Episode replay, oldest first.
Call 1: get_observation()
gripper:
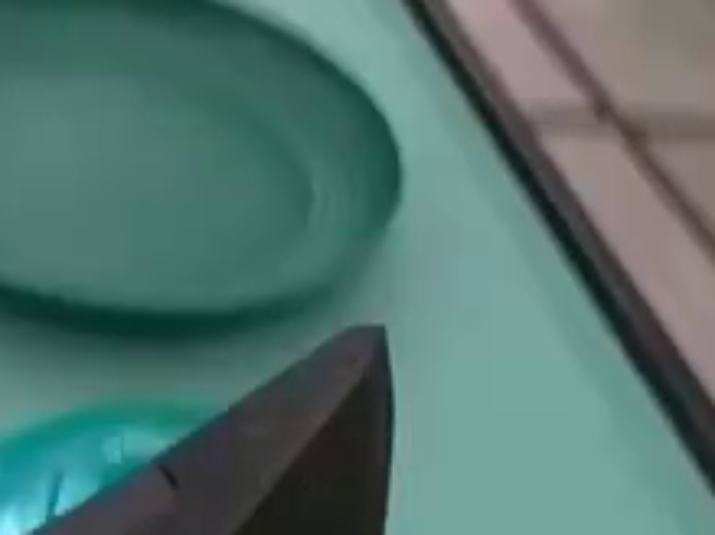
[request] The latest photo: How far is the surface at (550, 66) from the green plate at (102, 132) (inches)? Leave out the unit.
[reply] 92.1
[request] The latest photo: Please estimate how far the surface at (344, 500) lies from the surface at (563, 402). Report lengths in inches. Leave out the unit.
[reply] 16.4
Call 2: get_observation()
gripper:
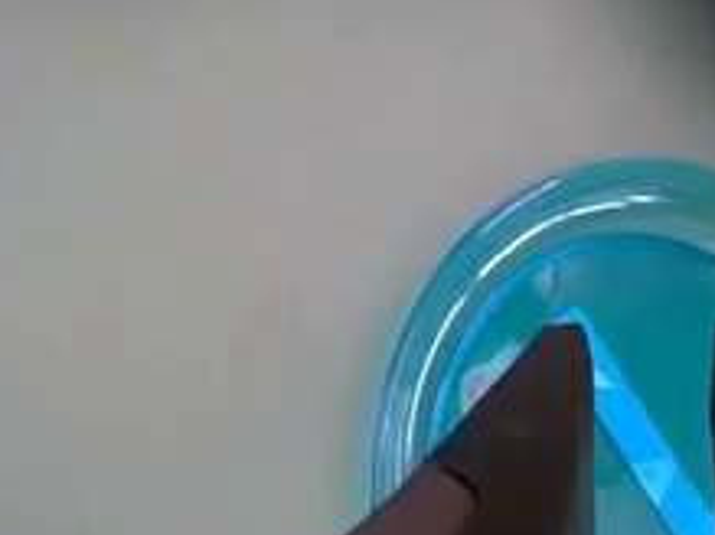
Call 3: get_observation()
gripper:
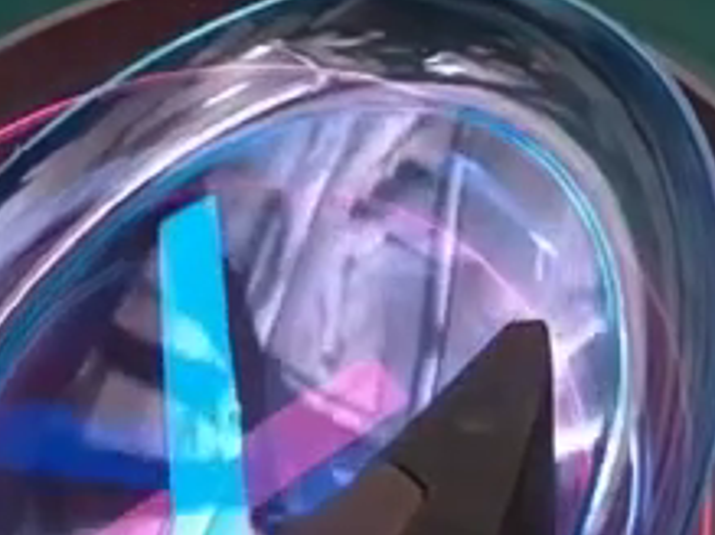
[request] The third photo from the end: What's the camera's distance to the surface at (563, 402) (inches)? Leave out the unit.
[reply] 19.3
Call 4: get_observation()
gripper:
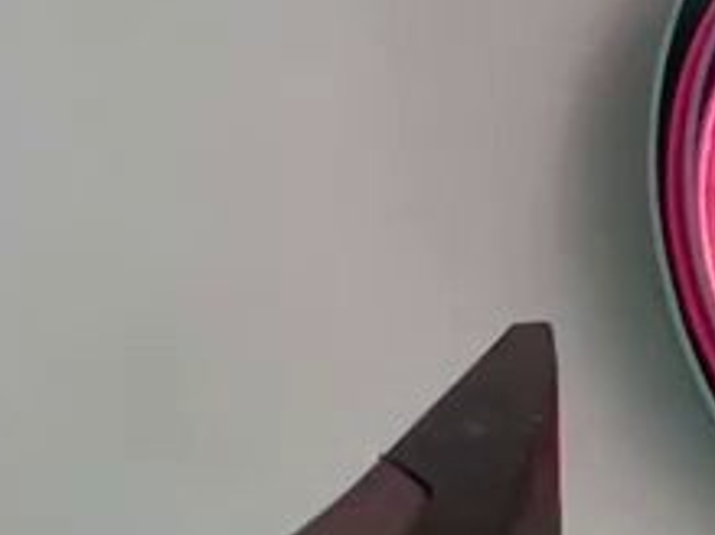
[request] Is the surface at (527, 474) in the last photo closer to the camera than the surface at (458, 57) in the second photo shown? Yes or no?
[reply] yes
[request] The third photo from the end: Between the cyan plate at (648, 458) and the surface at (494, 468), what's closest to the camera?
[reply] surface at (494, 468)
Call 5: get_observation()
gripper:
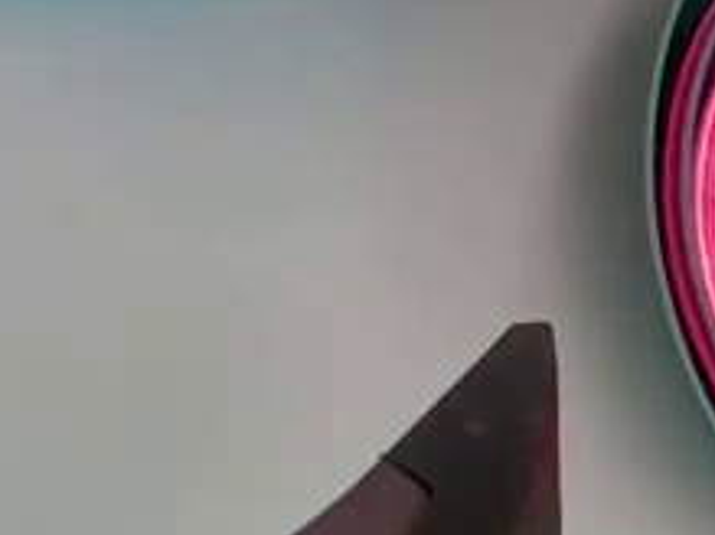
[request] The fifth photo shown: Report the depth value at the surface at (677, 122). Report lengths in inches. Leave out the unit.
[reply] 11.0
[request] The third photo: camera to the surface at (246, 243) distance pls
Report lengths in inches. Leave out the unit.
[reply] 7.6
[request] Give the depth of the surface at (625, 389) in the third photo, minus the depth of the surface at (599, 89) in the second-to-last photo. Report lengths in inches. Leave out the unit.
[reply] -5.5
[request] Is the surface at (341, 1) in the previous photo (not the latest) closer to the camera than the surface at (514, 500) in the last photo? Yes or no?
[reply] no
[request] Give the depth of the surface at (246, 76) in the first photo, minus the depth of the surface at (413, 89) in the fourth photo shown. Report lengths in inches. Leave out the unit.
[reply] 11.3
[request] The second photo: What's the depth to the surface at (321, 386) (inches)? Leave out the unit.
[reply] 9.6
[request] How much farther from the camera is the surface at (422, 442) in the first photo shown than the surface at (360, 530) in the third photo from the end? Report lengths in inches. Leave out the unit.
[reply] 15.1
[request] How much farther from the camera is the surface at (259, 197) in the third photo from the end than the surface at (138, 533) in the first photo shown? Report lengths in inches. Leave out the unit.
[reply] 5.0
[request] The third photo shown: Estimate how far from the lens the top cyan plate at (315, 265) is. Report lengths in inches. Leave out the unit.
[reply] 7.5
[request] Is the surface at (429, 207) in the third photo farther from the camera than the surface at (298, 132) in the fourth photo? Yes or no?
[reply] no
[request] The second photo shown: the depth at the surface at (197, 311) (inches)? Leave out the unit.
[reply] 9.4
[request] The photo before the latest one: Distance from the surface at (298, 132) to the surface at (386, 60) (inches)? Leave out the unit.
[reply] 1.3
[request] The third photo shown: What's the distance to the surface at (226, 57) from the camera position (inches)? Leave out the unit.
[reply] 8.3
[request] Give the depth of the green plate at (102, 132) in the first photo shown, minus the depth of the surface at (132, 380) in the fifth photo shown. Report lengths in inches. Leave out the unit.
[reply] 10.1
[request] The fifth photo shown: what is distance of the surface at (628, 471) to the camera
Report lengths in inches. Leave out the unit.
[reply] 11.6
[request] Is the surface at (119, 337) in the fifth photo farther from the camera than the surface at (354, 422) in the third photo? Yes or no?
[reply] yes
